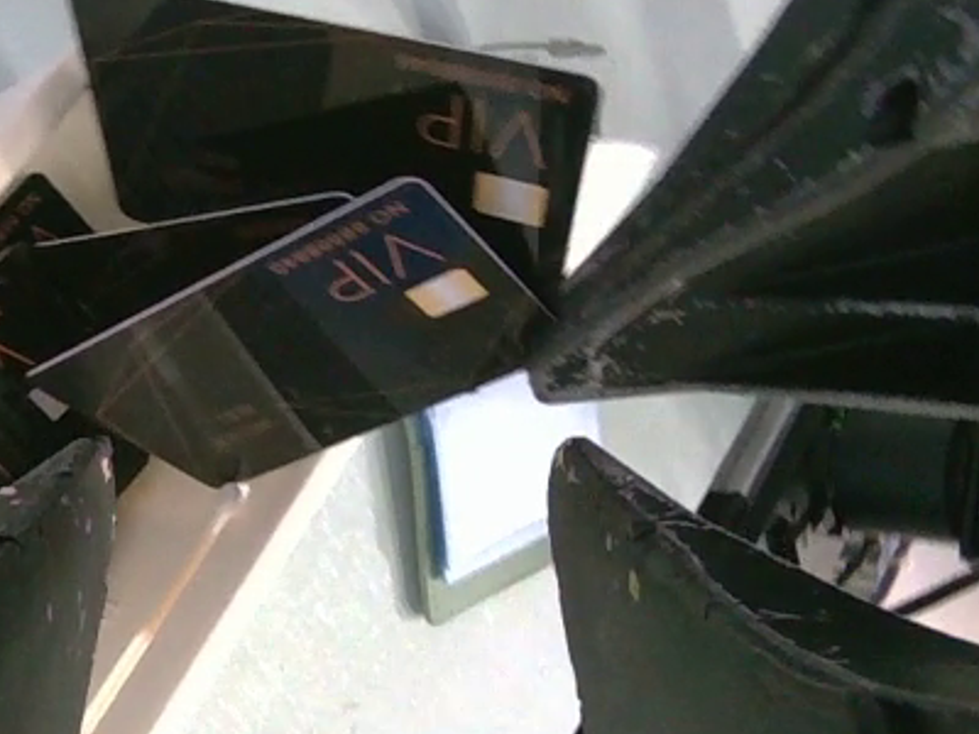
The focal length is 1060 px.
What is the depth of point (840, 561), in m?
0.500
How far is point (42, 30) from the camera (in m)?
0.242
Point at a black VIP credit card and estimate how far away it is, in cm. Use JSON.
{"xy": [265, 106], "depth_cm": 17.1}
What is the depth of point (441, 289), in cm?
17.3
